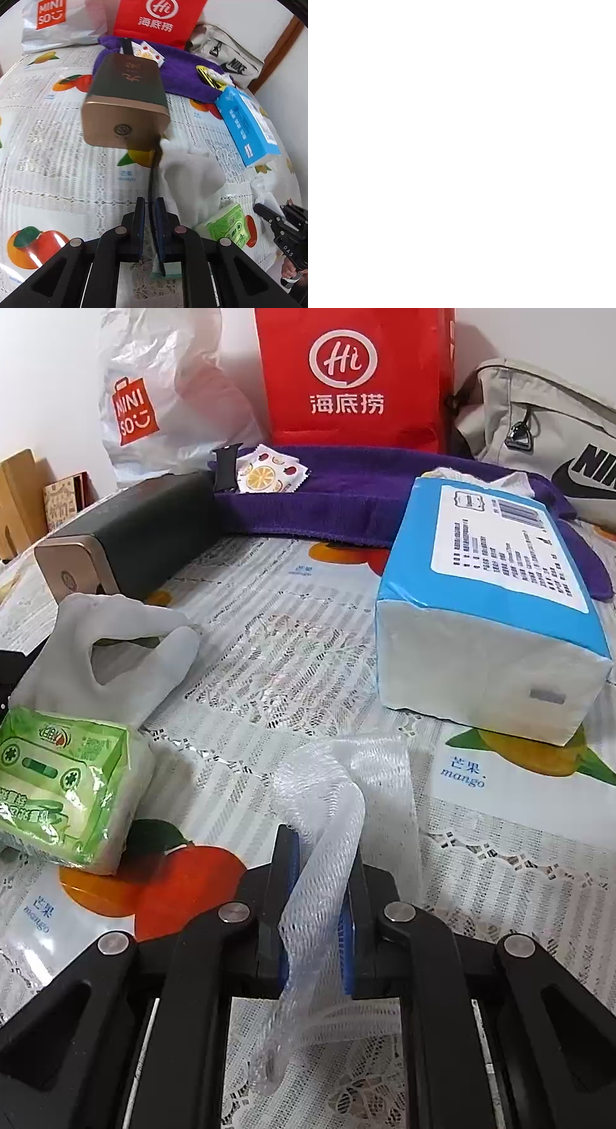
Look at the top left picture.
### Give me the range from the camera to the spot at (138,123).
5.2 inches.

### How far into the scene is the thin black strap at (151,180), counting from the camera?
5.9 inches.

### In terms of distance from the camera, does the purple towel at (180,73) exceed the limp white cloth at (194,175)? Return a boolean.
True

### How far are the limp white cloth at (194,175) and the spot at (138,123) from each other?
2.9 inches.

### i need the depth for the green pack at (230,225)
4.8 inches.

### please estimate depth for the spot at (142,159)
6.4 inches.

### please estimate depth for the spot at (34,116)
5.6 inches.

